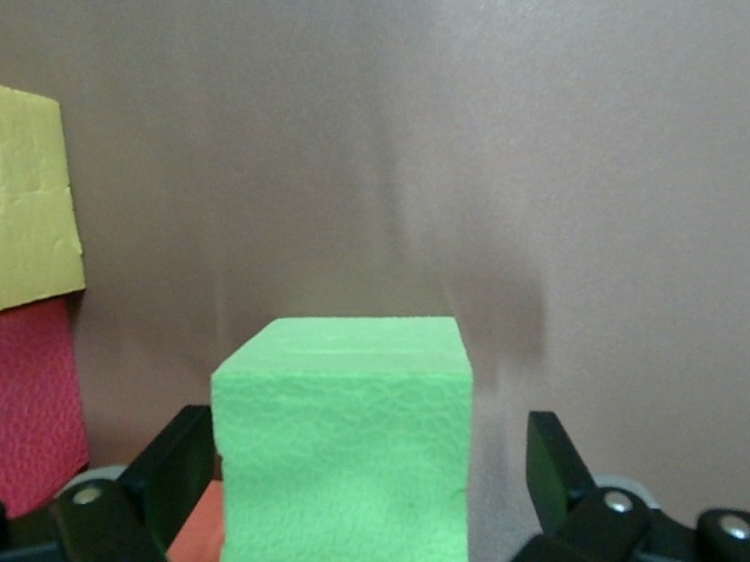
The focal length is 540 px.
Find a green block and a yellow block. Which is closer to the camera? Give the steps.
Green block: pixel (344, 437), depth: about 11.5 cm
Yellow block: pixel (8, 210), depth: about 14.8 cm
Depths: 11.5 < 14.8
Answer: green block
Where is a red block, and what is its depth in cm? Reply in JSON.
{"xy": [14, 402], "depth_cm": 15.3}
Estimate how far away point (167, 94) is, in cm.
17.3
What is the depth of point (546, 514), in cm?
12.9
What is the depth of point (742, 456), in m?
0.181
